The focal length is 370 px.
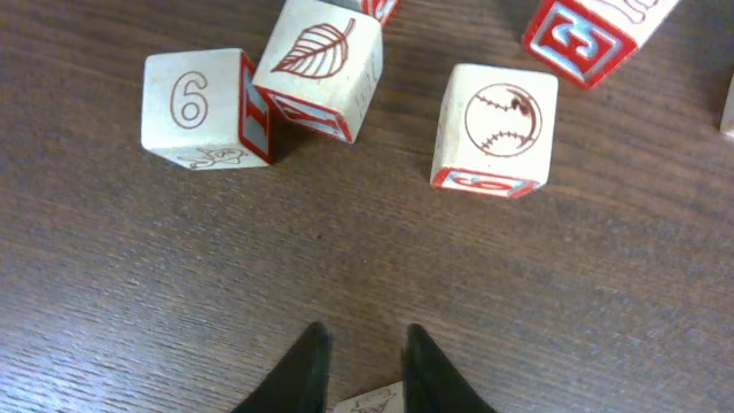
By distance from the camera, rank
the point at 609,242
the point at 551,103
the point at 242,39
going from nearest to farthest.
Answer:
the point at 551,103 < the point at 609,242 < the point at 242,39

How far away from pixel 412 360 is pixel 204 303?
0.287 feet

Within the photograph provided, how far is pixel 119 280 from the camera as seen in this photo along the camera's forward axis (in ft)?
0.451

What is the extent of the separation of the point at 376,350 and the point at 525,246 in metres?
0.062

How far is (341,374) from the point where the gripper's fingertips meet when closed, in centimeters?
3.9

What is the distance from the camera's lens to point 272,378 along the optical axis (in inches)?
2.57

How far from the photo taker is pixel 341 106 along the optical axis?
0.360ft

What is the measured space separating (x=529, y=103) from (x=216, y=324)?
125mm

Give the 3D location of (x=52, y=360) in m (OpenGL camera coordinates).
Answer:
(-0.114, -0.057, -0.135)

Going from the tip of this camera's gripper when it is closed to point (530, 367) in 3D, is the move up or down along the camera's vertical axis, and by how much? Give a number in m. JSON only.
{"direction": "down", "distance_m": 0.018}

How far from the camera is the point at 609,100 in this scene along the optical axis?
5.22 inches

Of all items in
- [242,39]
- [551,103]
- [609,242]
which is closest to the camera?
[551,103]

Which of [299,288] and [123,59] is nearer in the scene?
[299,288]

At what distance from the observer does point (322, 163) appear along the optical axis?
0.452 ft

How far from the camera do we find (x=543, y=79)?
0.105 m

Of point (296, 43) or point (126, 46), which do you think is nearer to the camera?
point (296, 43)

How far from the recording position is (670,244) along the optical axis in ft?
0.405

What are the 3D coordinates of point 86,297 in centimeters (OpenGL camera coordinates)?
(-10.3, -3.5, -13.7)

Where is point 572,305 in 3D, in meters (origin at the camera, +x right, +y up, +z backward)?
(0.070, -0.033, -0.123)

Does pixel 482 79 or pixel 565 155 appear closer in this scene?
pixel 482 79

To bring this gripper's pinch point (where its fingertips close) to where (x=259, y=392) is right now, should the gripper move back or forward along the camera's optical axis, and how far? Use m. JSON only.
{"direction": "back", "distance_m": 0.034}

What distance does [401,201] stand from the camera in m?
0.133

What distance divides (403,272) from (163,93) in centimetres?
9.6

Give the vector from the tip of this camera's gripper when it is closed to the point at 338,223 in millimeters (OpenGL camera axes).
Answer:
(-9, 28, -39)

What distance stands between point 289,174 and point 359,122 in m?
0.032

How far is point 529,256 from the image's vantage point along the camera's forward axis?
12.7 cm

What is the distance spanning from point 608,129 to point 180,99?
0.473 ft
